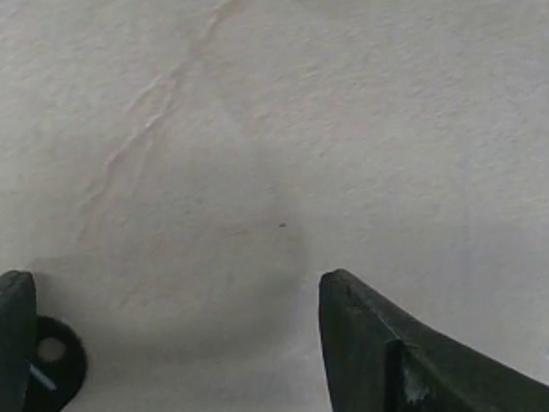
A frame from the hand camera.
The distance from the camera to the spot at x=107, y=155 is 14.7 cm.
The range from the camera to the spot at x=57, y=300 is 15.0 cm.
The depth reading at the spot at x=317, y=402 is 17.1 cm.
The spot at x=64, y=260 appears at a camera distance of 14.9 cm.
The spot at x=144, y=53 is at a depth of 14.4 cm.
